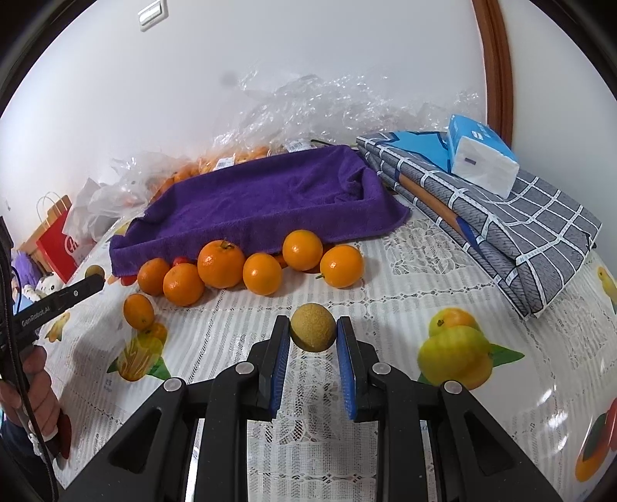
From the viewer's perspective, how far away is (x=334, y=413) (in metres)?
0.11

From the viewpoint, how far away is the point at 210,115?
1.475 ft

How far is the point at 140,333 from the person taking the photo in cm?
17.3

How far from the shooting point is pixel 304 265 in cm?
19.2

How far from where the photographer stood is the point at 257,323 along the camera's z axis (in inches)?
6.69

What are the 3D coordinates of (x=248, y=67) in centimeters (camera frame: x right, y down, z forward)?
(-14.3, -43.3, 38.0)

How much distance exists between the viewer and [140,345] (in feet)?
0.53

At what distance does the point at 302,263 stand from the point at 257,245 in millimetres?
54

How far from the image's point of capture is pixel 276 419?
112mm

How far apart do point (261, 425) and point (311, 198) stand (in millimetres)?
247

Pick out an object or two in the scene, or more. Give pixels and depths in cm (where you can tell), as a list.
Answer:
- tissue pack (482,155): 20.5 cm
- folded grey checked cloth (501,216)

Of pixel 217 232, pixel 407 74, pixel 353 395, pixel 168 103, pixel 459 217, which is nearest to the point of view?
pixel 353 395

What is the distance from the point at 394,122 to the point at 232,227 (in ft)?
1.27

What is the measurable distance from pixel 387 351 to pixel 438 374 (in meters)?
0.04

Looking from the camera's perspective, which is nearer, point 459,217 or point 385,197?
point 459,217

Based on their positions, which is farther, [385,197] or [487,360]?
[385,197]

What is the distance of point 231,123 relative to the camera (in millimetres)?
460

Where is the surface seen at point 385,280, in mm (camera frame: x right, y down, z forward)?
(57, 14, 181)
